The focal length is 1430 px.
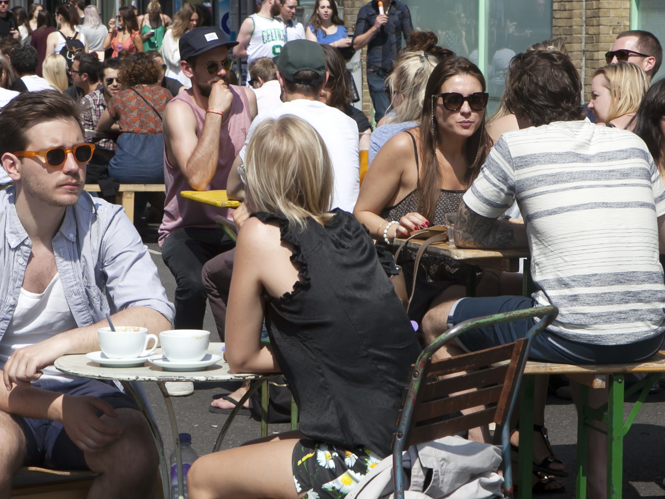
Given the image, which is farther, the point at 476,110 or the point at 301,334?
the point at 476,110

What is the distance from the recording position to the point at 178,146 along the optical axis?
7.60 m

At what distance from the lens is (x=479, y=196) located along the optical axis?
5320 mm

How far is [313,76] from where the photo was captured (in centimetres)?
736

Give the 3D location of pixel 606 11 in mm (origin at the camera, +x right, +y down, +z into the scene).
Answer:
(2979, -2598, 15808)

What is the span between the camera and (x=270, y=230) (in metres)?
3.69

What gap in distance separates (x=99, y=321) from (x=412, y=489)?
1.31 m

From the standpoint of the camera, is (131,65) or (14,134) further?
(131,65)

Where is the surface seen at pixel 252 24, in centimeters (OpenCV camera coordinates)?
(-96, -271, 1725)

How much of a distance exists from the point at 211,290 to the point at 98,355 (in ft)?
11.2

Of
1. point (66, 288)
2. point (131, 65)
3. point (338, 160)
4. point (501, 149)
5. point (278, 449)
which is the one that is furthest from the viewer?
point (131, 65)

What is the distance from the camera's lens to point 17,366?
12.9ft

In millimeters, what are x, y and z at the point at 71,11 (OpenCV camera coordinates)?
(-3711, -3382, 20206)

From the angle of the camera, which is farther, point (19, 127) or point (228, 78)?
point (228, 78)

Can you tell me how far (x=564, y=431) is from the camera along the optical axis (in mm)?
6834

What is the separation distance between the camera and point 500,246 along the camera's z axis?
5.65 m

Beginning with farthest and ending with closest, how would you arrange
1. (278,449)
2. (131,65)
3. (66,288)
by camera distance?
(131,65) > (66,288) > (278,449)

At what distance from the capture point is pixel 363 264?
12.3ft

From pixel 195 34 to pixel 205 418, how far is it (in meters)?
2.12

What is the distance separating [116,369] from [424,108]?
9.53ft

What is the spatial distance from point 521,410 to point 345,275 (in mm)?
1986

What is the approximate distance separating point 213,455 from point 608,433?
2029 millimetres

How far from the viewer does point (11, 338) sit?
4.34 metres
